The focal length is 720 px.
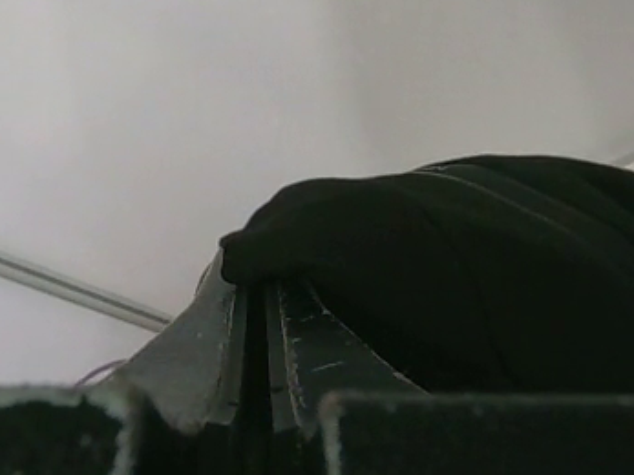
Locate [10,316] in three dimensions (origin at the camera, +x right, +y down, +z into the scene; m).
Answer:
(-0.466, 0.117, 1.075)

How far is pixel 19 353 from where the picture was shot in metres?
1.071

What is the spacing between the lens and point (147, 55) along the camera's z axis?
65.8 cm

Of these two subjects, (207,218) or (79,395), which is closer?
(79,395)

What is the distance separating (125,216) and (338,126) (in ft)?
1.142

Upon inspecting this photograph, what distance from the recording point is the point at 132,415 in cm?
3.7

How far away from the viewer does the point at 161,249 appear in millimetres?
1013

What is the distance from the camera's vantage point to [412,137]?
749mm

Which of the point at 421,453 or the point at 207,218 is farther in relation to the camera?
the point at 207,218

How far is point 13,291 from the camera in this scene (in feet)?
3.577

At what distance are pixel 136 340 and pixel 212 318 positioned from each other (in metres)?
1.163

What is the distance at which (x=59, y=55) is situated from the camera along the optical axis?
26.12 inches

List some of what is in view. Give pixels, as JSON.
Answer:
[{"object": "cloth", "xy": [550, 265]}]

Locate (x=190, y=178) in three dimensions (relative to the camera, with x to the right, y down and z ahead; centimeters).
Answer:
(-15.0, -7.5, 84.2)

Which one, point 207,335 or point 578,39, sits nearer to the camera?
point 207,335

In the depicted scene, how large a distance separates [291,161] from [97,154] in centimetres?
22.5

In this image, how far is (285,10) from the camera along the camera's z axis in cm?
59.9

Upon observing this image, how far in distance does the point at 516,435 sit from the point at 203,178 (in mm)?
822
